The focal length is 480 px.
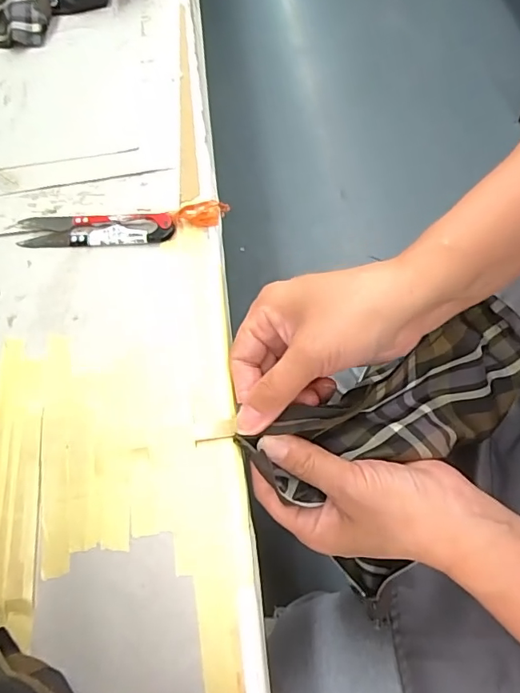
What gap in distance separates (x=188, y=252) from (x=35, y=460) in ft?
0.504

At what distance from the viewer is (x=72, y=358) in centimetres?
28.0

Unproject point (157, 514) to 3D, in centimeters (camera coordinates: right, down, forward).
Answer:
(-5.2, 8.5, 24.4)

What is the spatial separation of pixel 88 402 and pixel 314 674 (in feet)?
1.049

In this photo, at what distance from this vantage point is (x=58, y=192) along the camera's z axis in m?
0.342

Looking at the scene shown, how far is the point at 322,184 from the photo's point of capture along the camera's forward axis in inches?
62.02

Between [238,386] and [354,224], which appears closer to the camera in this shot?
[238,386]

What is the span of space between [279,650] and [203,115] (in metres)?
0.458

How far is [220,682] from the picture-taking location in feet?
0.698

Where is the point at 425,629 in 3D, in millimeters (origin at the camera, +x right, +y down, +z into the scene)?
(131, 225, 384)

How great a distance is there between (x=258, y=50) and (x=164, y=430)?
1654 mm

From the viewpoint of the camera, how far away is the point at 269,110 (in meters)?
1.552

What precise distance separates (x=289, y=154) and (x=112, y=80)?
1.264 m

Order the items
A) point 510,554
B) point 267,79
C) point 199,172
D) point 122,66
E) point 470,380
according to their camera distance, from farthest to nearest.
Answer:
1. point 267,79
2. point 122,66
3. point 199,172
4. point 470,380
5. point 510,554

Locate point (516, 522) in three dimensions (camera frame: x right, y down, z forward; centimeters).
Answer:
(13.1, 9.0, 24.7)

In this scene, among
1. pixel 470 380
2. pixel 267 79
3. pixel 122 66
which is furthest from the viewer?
pixel 267 79

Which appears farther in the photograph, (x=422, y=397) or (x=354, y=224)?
(x=354, y=224)

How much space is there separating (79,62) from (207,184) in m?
0.177

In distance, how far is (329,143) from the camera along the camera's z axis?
1.656 metres

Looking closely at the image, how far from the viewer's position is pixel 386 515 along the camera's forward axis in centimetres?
24.2

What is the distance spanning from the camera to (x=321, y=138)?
164.6 cm

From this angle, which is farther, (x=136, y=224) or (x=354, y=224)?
(x=354, y=224)

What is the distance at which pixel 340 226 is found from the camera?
5.067 ft
